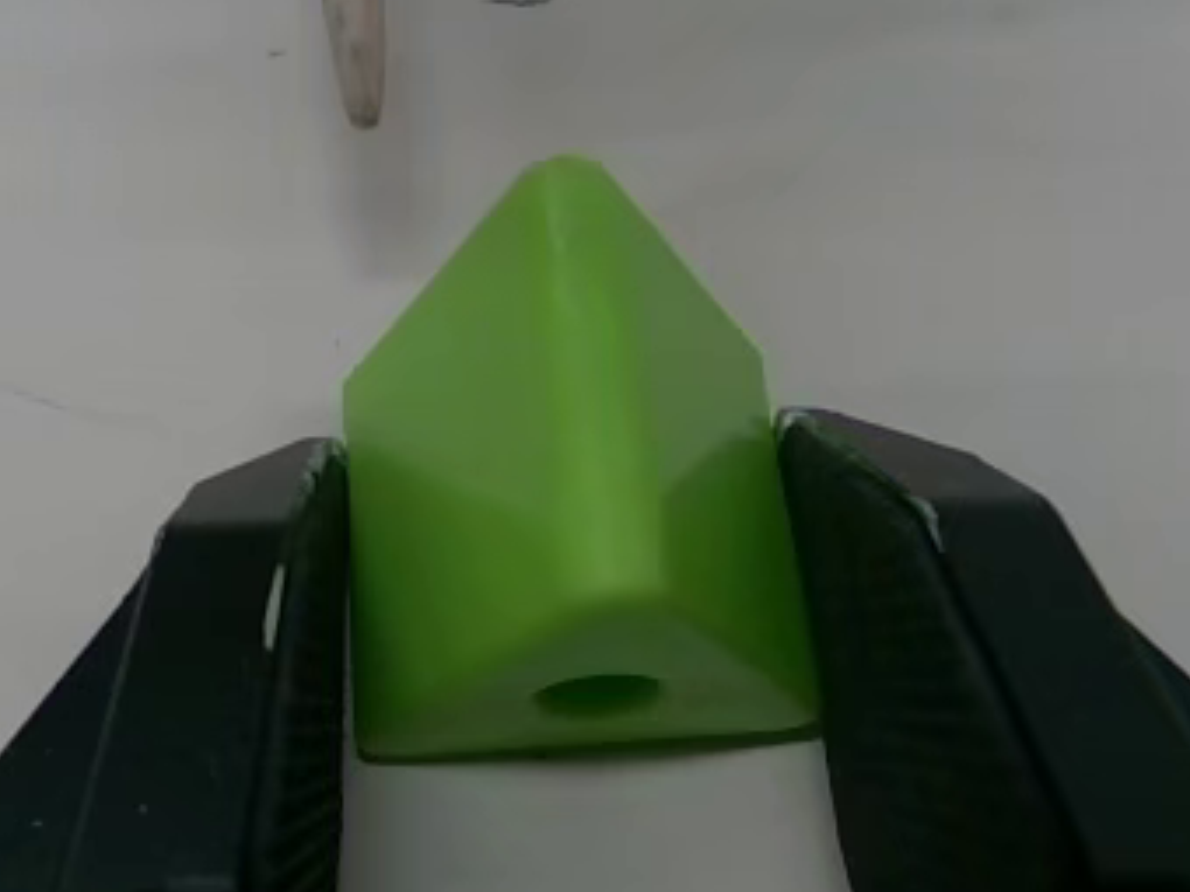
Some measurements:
* **width (the lime green block at (565,480)):** 1.2 inches
* **the lime green block at (565,480) camera depth:** 3.1 inches
